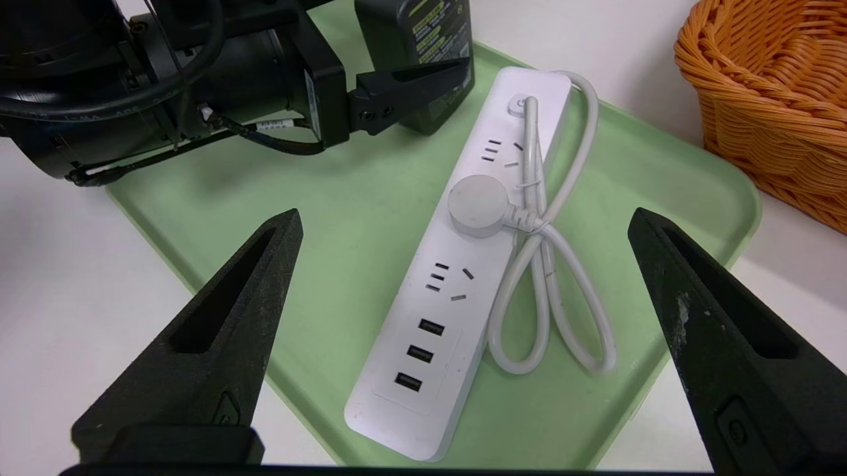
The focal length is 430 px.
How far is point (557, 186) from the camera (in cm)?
27.2
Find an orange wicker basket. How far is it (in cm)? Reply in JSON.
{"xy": [759, 48], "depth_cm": 26.8}
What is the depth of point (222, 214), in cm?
30.2
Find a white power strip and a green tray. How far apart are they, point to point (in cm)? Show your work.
White power strip: at (413, 385), depth ≈ 20.2 cm
Green tray: at (545, 417), depth ≈ 21.4 cm
Gap in the image plane ≈ 6.9 cm
Depth gap = 21.4 − 20.2 = 1.2 cm
Straight-line distance = √(gap in the image plane² + depth gap²) = √(6.9² + 1.2²) = 7.0 cm
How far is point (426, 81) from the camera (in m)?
0.222
